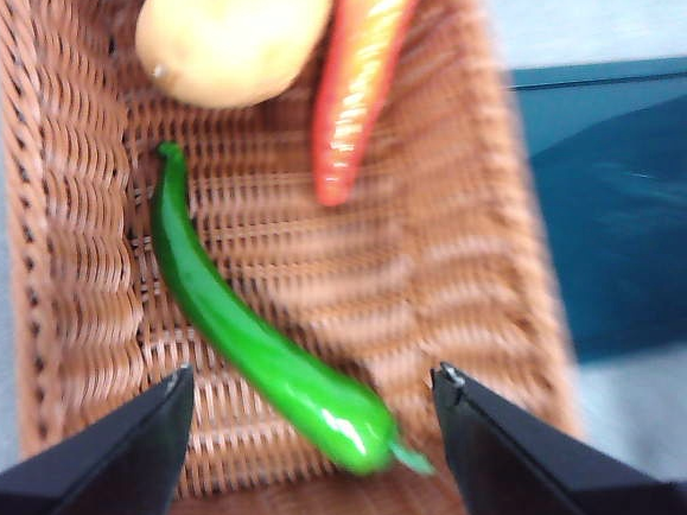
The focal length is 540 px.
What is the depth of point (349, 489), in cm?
23.1
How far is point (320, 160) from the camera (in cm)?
26.1
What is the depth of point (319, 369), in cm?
22.1
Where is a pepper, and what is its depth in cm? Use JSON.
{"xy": [253, 338], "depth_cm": 22.1}
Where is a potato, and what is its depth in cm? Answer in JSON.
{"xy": [231, 43], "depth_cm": 22.6}
